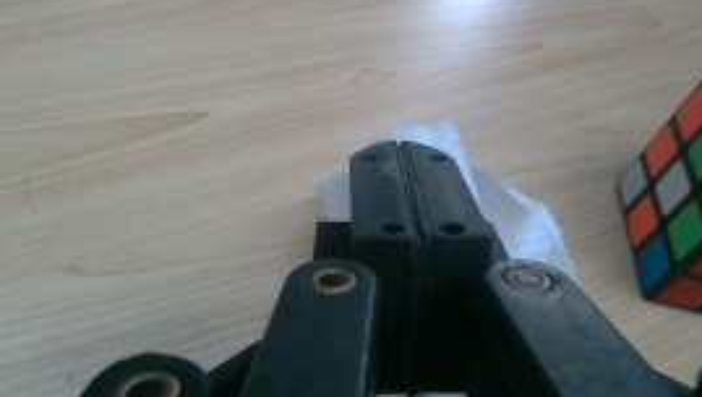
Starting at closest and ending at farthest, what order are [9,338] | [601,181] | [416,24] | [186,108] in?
[9,338], [186,108], [601,181], [416,24]

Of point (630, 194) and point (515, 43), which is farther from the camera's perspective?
point (515, 43)

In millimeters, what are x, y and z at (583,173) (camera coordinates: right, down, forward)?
(94, -10, 230)

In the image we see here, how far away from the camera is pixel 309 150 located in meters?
0.208

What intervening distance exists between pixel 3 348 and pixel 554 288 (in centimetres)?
13.7

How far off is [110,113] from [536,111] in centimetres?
17.5

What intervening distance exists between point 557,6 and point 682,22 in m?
0.084

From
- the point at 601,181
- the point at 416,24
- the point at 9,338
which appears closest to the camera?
the point at 9,338

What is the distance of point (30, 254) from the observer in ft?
0.527

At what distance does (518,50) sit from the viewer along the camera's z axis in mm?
278

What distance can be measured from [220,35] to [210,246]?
10.8 centimetres

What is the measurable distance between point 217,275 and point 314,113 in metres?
0.080

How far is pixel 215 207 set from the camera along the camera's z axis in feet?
0.602

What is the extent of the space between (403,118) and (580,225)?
0.079 metres

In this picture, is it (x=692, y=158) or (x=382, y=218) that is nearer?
(x=382, y=218)

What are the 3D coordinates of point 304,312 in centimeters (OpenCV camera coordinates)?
(-0.5, 1.3, 6.6)

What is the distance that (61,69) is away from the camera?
20.9 cm

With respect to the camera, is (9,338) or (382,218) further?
(9,338)

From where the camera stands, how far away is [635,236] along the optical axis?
208 mm

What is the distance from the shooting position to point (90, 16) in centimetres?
23.1

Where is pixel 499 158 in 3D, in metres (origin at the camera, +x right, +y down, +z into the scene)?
(0.059, -0.016, 0.226)

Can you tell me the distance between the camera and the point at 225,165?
0.195 m

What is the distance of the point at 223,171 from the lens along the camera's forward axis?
194mm
